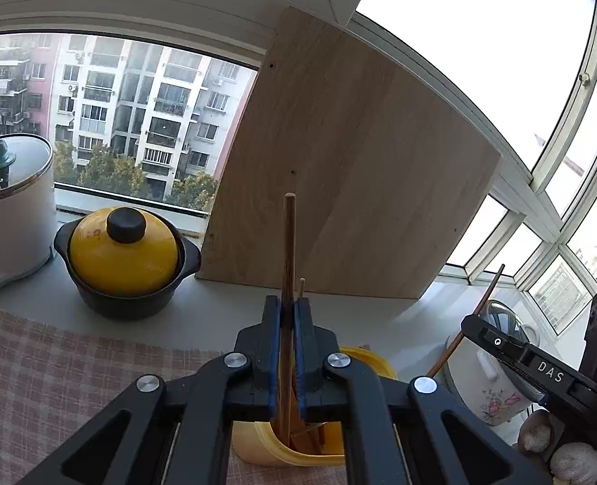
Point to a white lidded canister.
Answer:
[6,211]

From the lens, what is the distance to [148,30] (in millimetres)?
241

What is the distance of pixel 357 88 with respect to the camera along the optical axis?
0.324m

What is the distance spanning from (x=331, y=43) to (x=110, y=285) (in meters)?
0.384

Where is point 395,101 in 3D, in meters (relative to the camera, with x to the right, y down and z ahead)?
(0.142, -0.201, 0.348)

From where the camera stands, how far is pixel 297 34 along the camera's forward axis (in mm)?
263

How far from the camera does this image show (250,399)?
0.220 ft

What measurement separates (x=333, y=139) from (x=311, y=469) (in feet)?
1.407

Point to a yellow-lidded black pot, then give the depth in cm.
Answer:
(125, 257), 27.1 cm

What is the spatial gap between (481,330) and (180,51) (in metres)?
0.490

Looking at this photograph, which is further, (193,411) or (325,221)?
(325,221)

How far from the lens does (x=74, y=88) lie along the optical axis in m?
0.284

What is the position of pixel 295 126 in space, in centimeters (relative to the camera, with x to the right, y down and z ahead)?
(-0.2, -14.6, 33.3)

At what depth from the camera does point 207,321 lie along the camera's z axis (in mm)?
373

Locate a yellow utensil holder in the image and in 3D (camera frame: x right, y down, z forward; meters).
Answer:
(274, 449), at (-0.015, 0.147, 0.159)

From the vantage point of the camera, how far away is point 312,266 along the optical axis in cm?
48.1

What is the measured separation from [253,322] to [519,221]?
94.6 cm

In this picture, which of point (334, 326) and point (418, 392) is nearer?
point (418, 392)

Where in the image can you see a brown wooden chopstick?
(289, 247)

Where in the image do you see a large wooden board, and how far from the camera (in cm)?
(346, 166), 38.8 cm

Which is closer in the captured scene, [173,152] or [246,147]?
[246,147]

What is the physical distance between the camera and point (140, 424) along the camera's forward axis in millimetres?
49
